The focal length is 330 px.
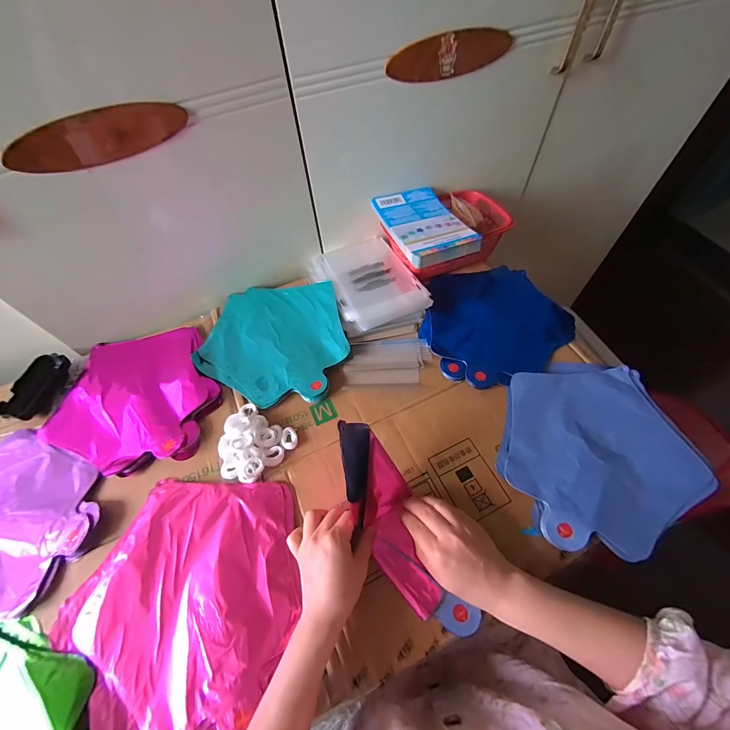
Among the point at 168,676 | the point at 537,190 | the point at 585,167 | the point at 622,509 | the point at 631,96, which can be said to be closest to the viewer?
the point at 168,676

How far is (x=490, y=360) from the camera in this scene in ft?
1.658

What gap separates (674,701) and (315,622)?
0.983 ft

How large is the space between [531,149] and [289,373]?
0.640m

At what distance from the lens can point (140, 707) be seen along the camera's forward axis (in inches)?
12.80

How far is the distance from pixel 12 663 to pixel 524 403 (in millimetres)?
657

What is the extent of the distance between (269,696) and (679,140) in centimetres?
136.1

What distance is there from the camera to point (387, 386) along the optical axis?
49.9 centimetres

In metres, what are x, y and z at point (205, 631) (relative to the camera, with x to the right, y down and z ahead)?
(-0.166, 0.279, 0.348)

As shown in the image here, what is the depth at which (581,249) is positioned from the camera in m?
1.282

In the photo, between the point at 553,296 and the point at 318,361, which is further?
the point at 553,296

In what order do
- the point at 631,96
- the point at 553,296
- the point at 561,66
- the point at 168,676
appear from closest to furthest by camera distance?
1. the point at 168,676
2. the point at 561,66
3. the point at 631,96
4. the point at 553,296

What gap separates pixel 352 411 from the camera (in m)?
0.483

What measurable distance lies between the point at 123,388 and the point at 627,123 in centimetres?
138.1

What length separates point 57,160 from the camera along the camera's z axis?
0.391 metres

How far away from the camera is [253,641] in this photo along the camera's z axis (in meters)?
0.342

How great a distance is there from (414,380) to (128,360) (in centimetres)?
47.2

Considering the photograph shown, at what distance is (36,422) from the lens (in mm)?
507

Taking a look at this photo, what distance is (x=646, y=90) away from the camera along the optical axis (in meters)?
0.871

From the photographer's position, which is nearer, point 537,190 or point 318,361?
point 318,361

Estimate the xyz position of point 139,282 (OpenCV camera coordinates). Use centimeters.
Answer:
(-38.2, -13.9, 56.8)

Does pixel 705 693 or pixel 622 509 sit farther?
pixel 622 509

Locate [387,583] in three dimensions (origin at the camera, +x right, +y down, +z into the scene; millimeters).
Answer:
(26, 248, 378)
